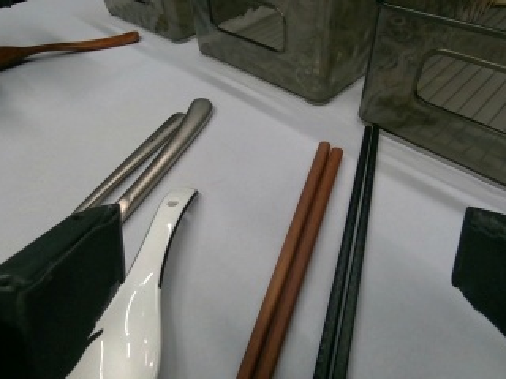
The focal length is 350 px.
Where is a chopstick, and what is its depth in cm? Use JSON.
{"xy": [266, 343], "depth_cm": 14.3}
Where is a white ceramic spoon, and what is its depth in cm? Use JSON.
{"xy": [120, 356], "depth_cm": 13.7}
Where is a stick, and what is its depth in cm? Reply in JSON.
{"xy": [268, 308], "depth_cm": 15.1}
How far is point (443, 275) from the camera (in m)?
0.157
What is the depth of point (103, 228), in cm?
7.9
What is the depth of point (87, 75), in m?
0.322
